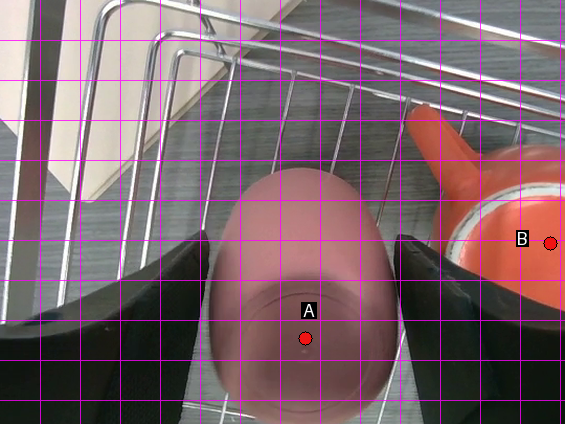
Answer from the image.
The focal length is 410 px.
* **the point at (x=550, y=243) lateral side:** Right.
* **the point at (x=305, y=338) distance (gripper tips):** 0.047 metres.
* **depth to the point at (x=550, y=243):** 0.117 metres.
